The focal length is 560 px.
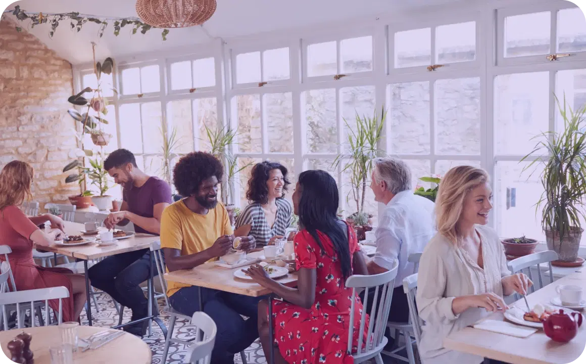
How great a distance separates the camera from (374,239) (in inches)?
154

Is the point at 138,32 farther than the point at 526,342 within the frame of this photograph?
Yes

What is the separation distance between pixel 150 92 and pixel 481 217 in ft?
16.3

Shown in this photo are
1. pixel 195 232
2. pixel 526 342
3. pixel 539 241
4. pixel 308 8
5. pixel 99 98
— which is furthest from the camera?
pixel 99 98

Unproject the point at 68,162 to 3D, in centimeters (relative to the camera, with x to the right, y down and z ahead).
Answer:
(-293, -26, 736)

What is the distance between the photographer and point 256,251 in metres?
3.66

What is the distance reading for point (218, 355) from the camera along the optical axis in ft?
9.95

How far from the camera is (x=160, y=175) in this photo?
6594 millimetres

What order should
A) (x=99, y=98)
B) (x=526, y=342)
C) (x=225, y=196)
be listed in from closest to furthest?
(x=526, y=342) < (x=225, y=196) < (x=99, y=98)

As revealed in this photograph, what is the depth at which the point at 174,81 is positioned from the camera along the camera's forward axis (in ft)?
20.5

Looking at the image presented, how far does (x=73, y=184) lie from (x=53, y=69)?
4.94 ft

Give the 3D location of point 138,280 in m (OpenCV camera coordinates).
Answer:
(-1.15, 0.74, 4.20)

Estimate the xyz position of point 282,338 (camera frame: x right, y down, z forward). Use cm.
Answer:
(-5, 75, 271)

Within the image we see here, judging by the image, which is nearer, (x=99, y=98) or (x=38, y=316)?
(x=38, y=316)

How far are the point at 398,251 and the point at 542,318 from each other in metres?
1.23

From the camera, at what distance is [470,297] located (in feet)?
7.14

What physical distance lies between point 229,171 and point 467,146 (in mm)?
2482

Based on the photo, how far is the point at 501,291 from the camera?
247cm

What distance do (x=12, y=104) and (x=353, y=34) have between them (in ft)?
14.6

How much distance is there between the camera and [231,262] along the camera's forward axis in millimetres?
3217

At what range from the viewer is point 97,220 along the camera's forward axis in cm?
640

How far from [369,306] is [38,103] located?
5441 millimetres

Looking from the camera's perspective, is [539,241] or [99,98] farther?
[99,98]
